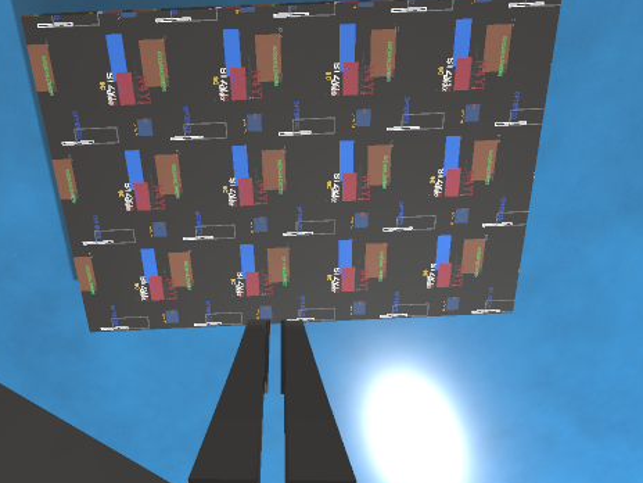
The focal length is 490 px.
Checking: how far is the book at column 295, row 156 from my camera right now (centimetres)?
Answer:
Somewhere near 23.7 centimetres.
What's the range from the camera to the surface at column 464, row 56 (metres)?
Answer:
The surface at column 464, row 56 sits about 0.227 metres away.
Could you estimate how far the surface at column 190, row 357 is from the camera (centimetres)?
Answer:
It's about 29.9 centimetres away.
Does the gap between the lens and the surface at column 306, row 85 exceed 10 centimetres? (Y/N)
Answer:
Y
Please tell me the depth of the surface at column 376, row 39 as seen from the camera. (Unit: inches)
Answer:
That's 8.7 inches.
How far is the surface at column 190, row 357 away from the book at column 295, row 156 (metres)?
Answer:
Roughly 0.145 metres.
